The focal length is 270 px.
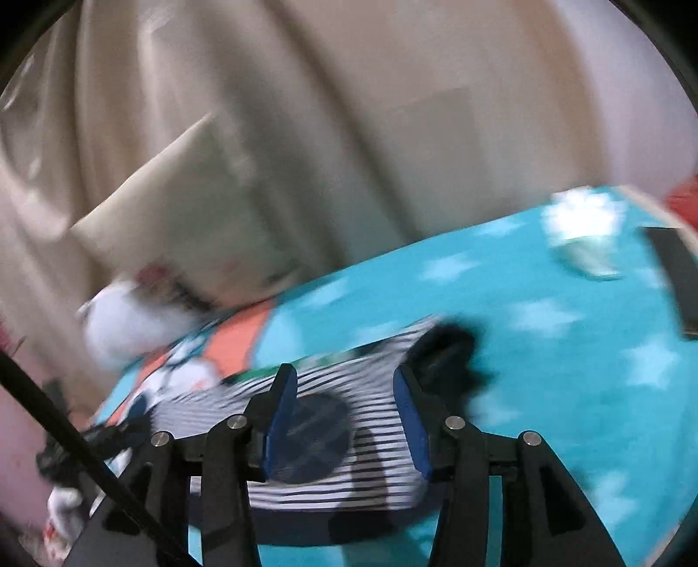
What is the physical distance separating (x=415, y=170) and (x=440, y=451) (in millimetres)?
309

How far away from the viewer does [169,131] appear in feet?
0.998

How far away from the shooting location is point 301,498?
149mm

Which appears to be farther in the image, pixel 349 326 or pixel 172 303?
pixel 172 303

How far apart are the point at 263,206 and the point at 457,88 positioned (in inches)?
11.11

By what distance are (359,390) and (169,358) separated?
42.4 cm

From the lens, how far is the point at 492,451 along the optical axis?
0.065 m

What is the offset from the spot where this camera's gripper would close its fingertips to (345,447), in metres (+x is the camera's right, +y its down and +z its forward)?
(-0.001, 0.067, 0.038)

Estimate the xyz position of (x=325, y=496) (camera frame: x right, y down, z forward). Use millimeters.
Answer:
(-13, 132, 144)

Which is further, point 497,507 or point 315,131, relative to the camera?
point 315,131

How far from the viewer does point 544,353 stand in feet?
0.501

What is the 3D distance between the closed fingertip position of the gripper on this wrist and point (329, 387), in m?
0.093

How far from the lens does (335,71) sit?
0.214m

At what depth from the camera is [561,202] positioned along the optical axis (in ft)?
0.819

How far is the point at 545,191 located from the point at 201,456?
1.450ft

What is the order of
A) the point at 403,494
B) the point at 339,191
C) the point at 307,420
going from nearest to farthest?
the point at 403,494, the point at 307,420, the point at 339,191

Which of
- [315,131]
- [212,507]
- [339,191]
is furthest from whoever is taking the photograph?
[339,191]

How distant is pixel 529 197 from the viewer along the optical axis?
0.291 metres

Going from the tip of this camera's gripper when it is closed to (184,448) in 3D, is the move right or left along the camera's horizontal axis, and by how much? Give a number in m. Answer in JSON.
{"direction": "left", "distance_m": 0.053}

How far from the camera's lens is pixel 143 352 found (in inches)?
18.28

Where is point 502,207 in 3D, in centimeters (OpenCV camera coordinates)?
(21.7, -12.7, 30.9)

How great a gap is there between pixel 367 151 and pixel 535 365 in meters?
0.278

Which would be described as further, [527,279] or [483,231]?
[483,231]

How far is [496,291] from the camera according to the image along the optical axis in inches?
8.59

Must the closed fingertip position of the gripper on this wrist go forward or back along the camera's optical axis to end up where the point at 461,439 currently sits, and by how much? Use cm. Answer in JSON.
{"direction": "back", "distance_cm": 6.2}

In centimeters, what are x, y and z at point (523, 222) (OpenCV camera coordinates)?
(22.1, -9.6, 27.1)

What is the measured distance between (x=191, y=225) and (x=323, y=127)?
0.193 meters
